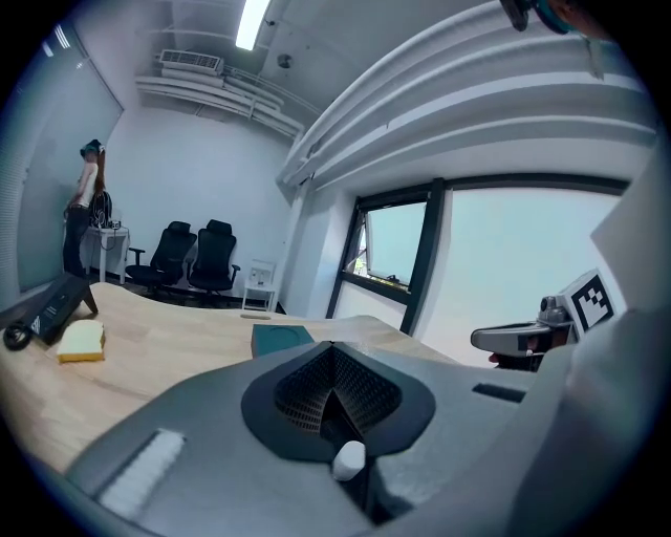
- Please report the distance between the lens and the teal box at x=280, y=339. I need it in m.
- 0.358 m
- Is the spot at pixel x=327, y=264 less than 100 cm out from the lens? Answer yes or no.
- no
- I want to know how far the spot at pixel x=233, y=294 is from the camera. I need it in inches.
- 85.1 in
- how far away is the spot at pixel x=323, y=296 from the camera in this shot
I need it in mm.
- 1734 mm
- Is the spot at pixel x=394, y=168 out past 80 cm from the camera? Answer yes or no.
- yes
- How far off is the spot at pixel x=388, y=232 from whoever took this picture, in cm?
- 158.0 cm
